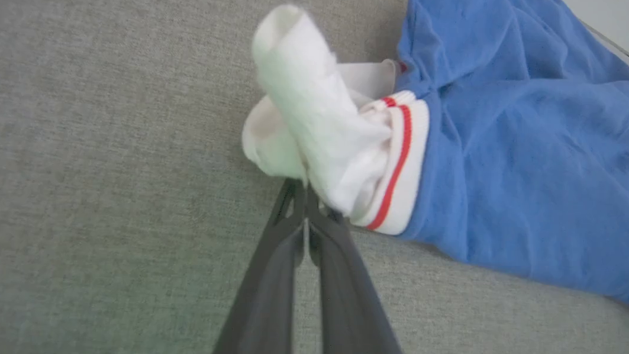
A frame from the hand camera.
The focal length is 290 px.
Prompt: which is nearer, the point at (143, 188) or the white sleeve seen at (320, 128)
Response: The white sleeve seen at (320, 128) sits closer.

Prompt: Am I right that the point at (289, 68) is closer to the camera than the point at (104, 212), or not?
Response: yes

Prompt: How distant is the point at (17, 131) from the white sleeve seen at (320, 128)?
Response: I get 0.117 m.

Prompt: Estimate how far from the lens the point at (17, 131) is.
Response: Approximately 0.099 m.

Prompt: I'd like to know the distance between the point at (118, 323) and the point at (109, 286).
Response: 0.014 m or so.

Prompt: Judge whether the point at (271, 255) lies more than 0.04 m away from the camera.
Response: yes

